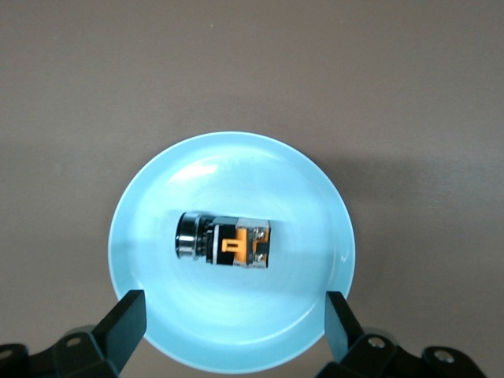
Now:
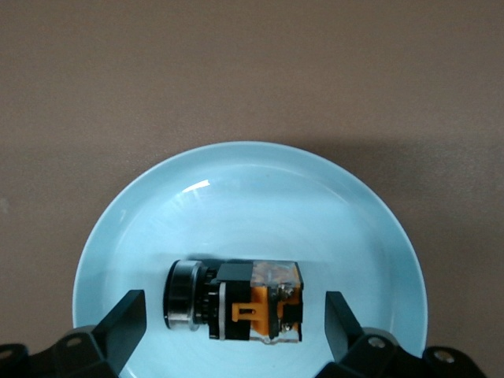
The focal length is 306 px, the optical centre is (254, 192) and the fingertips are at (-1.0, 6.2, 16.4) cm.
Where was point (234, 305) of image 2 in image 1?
[224, 240]
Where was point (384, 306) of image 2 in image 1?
[327, 251]
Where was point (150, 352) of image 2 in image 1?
[163, 278]
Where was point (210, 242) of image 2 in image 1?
[209, 202]
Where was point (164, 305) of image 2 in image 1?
[176, 241]
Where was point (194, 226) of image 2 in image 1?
[198, 190]
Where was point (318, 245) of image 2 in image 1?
[285, 209]
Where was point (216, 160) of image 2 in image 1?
[216, 144]
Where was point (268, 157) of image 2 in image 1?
[253, 144]
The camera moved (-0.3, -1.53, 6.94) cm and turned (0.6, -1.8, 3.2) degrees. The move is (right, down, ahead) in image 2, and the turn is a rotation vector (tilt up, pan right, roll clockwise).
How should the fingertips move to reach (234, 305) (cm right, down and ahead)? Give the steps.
In image 1: (224, 240)
Lens distortion: small
Corrected for the turn = (224, 240) rotated by (-0.6, 1.8, -3.2) degrees = (236, 244)
Disparity in y = 244 - 305 = -61 px
Pixels from centre = 244 - 192 = 52 px
Depth = (focal length * move down - pixels from centre * move ahead) / disparity = (306 * (-1.53) - 52 * 6.94) / (-61) = (-468.18 - 360.88) / (-61) = -829.06 / (-61) = 13.6 cm
Right of the camera = (x - centre x) * depth / focal length = (234 - 254) * 13.6 / 306 = -0.9 cm
Down from the camera = (y - centre y) * depth / focal length = (305 - 192) * 13.6 / 306 = 5.0 cm
Offset = (right, down, depth) - fingertips = (-0.9, 5.0, 13.6) - (-1.0, 6.2, 16.4) = (0.1, -1.2, -2.8) cm
Between the fingers? maybe
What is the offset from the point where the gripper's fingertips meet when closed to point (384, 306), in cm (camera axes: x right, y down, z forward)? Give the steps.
In image 1: (327, 251)
Lens distortion: small
Corrected for the turn = (327, 251) rotated by (-0.6, 1.8, -3.2) degrees = (341, 250)
Disparity in y = 250 - 306 = -56 px
Pixels from centre = 250 - 192 = 58 px
Depth = (focal length * move down - pixels from centre * move ahead) / disparity = (306 * (-1.53) - 58 * 6.94) / (-56) = (-468.18 - 402.52) / (-56) = -870.7 / (-56) = 15.5 cm
Right of the camera = (x - centre x) * depth / focal length = (384 - 254) * 15.5 / 306 = 6.6 cm
Down from the camera = (y - centre y) * depth / focal length = (306 - 192) * 15.5 / 306 = 5.8 cm
Offset = (right, down, depth) - fingertips = (6.6, 5.8, 15.5) - (-1.0, 6.2, 16.4) = (7.6, -0.4, -0.9) cm
Between the fingers? no
